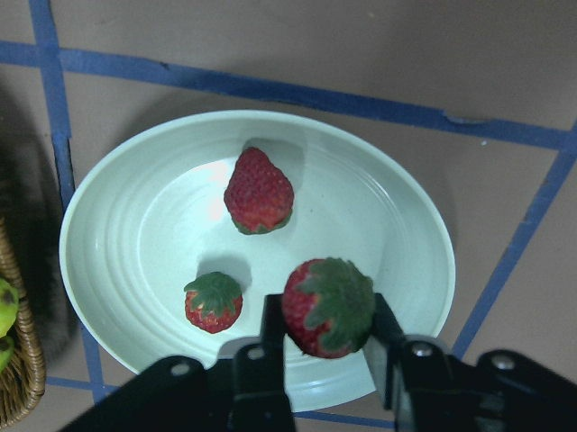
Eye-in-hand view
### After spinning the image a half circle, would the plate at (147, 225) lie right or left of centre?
right

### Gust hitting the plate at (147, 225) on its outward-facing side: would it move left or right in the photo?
right

